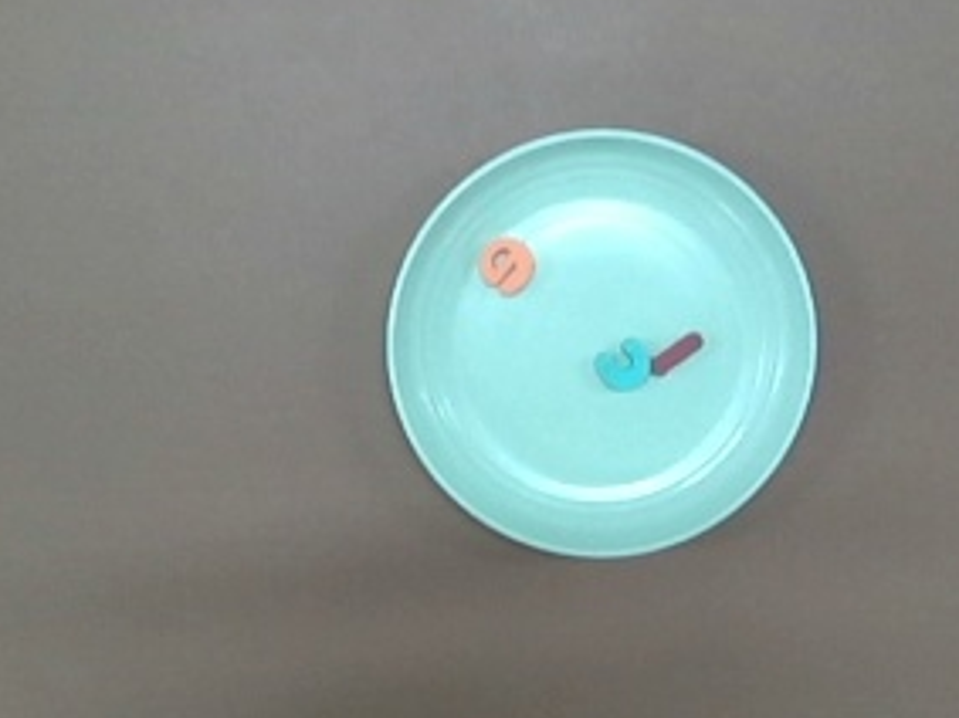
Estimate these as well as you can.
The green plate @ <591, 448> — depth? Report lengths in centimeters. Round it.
roughly 63 cm
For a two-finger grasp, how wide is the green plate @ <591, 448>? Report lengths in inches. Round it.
roughly 8 in
